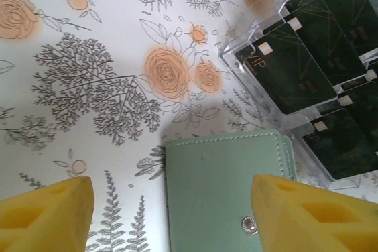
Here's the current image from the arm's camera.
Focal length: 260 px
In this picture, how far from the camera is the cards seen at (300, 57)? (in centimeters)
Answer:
22.6 cm
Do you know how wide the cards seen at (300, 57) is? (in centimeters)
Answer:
5.1 cm
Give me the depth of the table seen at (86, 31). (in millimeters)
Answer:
165 mm
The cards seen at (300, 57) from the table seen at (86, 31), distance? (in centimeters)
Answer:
17.8 cm
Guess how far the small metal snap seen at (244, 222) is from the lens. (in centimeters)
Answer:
14.2 cm
